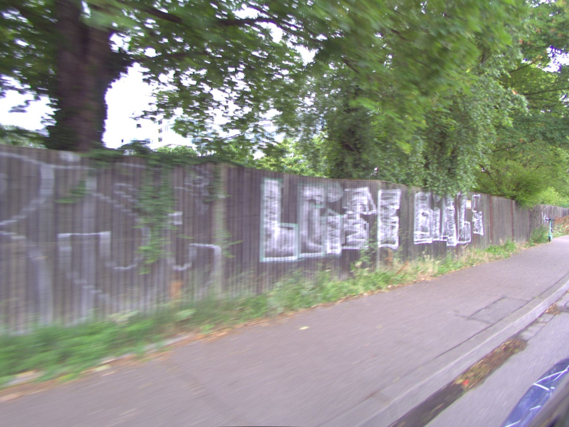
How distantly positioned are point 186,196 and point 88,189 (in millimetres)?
1192

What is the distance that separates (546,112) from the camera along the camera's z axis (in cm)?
1149

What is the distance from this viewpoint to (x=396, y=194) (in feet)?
26.7

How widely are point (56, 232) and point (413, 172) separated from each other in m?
7.41

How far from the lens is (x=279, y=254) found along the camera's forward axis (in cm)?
564

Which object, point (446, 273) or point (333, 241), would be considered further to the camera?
point (446, 273)

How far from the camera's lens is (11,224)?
10.8 feet

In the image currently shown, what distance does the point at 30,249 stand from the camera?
339 centimetres

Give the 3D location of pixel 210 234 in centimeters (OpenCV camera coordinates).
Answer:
(-101, 28, 473)

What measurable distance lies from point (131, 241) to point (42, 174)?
1.14m

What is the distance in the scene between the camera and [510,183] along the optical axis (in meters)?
16.9

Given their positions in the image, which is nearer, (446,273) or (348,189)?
(348,189)

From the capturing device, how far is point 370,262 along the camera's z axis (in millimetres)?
7263

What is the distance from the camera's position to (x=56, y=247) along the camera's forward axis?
3.50 m

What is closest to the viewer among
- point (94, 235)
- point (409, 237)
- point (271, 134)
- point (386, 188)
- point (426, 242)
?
point (94, 235)

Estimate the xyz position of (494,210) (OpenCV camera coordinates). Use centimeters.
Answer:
(767, -11, 1348)

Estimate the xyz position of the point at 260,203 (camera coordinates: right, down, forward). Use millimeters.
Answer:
(-372, -156, 5377)

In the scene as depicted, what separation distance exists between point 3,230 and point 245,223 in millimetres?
2902

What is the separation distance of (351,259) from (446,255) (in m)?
4.00

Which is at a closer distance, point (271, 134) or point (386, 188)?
point (271, 134)

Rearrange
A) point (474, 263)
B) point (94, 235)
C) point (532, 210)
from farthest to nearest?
point (532, 210)
point (474, 263)
point (94, 235)

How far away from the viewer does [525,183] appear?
56.2 ft

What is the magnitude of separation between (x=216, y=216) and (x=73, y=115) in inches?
92.6
